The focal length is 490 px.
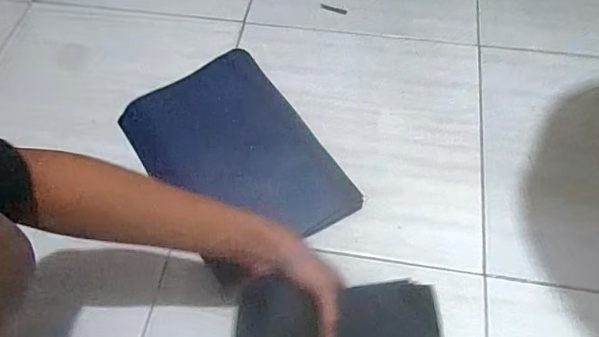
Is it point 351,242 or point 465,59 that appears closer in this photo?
point 351,242

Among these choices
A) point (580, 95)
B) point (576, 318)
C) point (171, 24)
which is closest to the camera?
point (576, 318)

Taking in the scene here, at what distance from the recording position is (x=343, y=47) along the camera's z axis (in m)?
0.837

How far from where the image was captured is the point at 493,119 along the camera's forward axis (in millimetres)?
747

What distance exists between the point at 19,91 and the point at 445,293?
0.848 m

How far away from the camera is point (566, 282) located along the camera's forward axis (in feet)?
2.003

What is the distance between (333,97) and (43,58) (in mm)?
566

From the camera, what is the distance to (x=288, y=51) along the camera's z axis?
83.7cm

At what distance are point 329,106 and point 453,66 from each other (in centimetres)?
21.7

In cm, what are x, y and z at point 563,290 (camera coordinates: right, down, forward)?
(32.3, 14.9, 60.3)

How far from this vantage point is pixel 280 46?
847 mm

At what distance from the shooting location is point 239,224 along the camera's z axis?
1.558ft

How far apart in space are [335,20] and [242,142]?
307 mm

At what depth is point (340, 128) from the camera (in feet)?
2.428

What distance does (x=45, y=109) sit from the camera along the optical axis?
0.973 meters

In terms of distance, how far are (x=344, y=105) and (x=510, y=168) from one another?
0.257 m

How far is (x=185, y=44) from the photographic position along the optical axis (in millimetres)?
904

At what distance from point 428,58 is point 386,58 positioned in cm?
6.9

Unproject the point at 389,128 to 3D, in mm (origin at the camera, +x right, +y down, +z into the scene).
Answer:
(136, -60, 742)

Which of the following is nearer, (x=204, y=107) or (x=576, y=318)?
(x=576, y=318)

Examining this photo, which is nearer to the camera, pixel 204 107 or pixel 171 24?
pixel 204 107

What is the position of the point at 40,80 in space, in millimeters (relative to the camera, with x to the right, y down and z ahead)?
(-496, -169, 945)

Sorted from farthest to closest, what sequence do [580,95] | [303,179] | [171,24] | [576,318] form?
[171,24] → [580,95] → [303,179] → [576,318]
